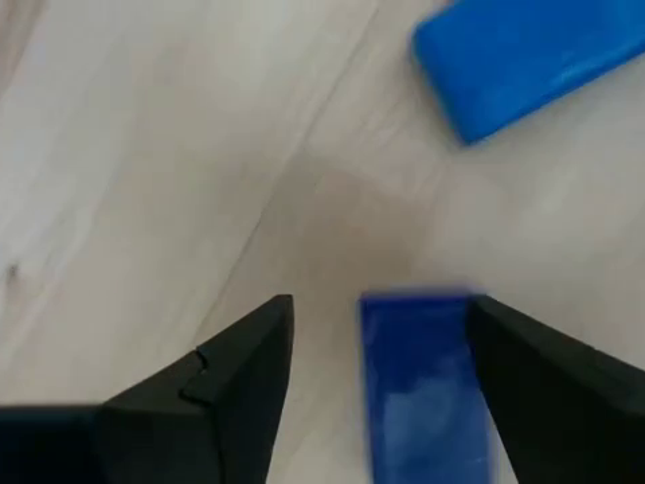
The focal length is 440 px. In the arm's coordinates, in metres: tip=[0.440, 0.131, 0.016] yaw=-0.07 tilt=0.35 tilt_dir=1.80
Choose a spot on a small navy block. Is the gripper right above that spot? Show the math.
Small navy block: at (421, 383)
Where the gripper would land: (387, 307)
Error right in the image: about 0.009 m
Error up in the image: about -0.020 m
Image right, in the arm's axes = (cos(yaw), sin(yaw)) = (cos(-0.07), sin(-0.07)) = (0.998, -0.070)
Image up, in the arm's axes = (-sin(yaw), cos(yaw)) = (0.070, 0.998)
Move = error right * image right + error up * image up = 0.009 * (0.998, -0.070) + (-0.020) * (0.070, 0.998) = (0.008, -0.021) m
Target = tip + move = (0.440, 0.131) + (0.008, -0.021) = (0.448, 0.110) m
Distance to move = sqrt(0.008^2 + (-0.021)^2) = 0.022 m
Lined up (within 0.02 m)? 0.022 >= 0.02, so no
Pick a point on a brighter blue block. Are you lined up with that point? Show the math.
Brighter blue block: at (548, 54)
Where the gripper would land: (387, 307)
Error right in the image: about 0.041 m
Error up in the image: about 0.065 m
Image right, in the arm's axes = (cos(yaw), sin(yaw)) = (cos(-0.07), sin(-0.07)) = (0.998, -0.070)
Image up, in the arm's axes = (-sin(yaw), cos(yaw)) = (0.070, 0.998)
Move = error right * image right + error up * image up = 0.041 * (0.998, -0.070) + 0.065 * (0.070, 0.998) = (0.045, 0.062) m
Target = tip + move = (0.440, 0.131) + (0.045, 0.062) = (0.485, 0.193) m
Distance to move = sqrt(0.045^2 + 0.062^2) = 0.077 m
Lined up (within 0.02 m)? 0.077 >= 0.02, so no
